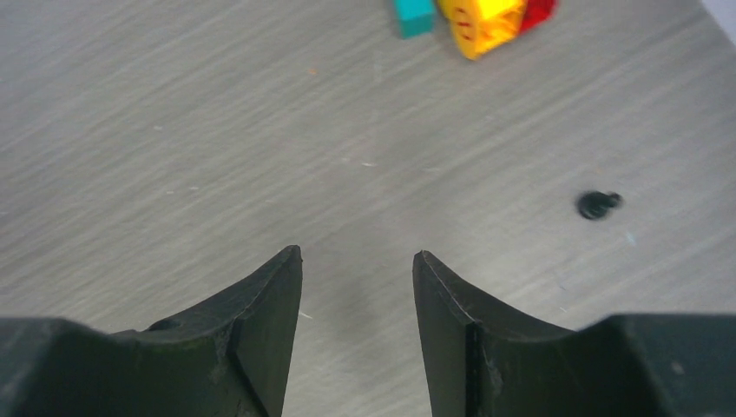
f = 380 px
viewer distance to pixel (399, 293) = 27.7 centimeters
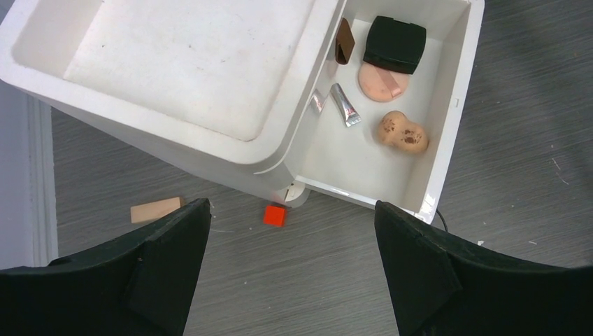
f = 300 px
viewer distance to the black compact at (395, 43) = 34.6 centimeters
